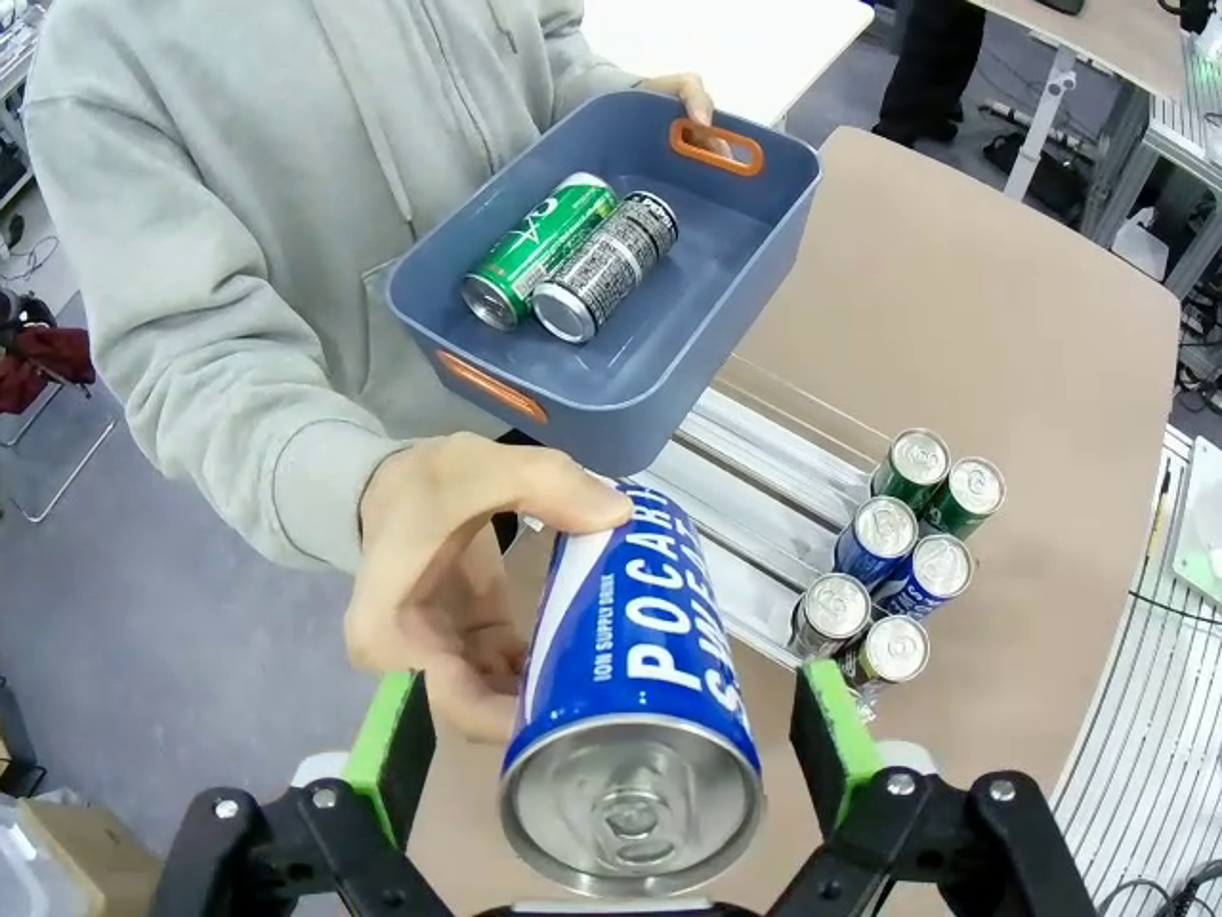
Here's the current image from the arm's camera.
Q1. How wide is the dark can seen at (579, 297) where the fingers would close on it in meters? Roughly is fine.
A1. About 0.05m across.

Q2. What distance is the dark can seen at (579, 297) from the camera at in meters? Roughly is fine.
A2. Estimated at 0.44m.

